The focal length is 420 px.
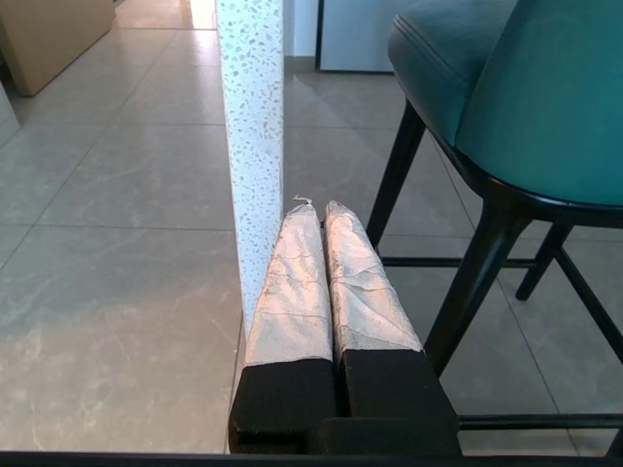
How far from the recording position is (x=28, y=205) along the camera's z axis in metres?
1.15

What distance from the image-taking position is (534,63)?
300 millimetres

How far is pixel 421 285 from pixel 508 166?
2.252 feet

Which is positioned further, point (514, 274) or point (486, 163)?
point (514, 274)

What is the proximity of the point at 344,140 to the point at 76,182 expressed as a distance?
899 millimetres

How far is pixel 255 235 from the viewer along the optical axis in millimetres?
349

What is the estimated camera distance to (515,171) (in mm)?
354

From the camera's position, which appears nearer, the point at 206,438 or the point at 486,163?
the point at 486,163

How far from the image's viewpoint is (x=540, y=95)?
0.31 metres

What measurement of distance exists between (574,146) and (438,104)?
5.80 inches

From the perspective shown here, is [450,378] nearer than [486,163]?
No

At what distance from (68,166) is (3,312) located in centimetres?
60.1

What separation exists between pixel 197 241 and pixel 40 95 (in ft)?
3.97

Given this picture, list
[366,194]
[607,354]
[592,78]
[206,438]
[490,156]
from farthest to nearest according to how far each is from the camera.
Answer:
[366,194], [607,354], [206,438], [490,156], [592,78]

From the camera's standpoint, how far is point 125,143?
4.704ft

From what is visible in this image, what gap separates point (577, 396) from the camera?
82.5 centimetres

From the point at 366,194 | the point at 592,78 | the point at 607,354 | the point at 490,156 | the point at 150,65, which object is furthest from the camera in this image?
the point at 150,65

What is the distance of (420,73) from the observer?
480mm

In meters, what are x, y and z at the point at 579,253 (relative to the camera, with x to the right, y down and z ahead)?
(0.695, 0.053, 1.137)

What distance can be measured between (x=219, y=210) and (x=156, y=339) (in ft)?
1.46

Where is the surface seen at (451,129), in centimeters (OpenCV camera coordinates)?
(13.1, -9.8, 40.5)

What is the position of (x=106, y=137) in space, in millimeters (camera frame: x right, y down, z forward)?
(-732, -345, 1458)

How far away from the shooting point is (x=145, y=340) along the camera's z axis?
0.85 metres
